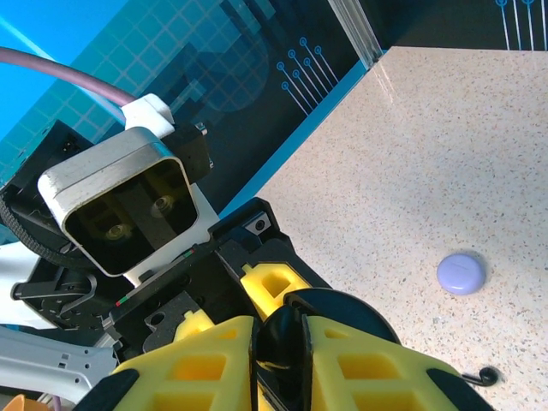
Distance of the spot at pixel column 11, row 212 from camera < 0.1 meters?
No
Say whether the spot at pixel column 482, row 373 is located less than 0.1 meters from the camera that shot this.
No
Which one is more distant from the lens: the spot at pixel column 369, row 236 or the spot at pixel column 497, row 183?
The spot at pixel column 369, row 236
From where this photo was taken, how far away is the spot at pixel column 413, row 157? Give it in m.
0.538 meters
So how far away from us is the spot at pixel column 259, row 117 in this picture? Give it in m.
0.761 meters
Estimate the camera's range to the spot at pixel column 95, row 169. Give it in m.
0.106 meters
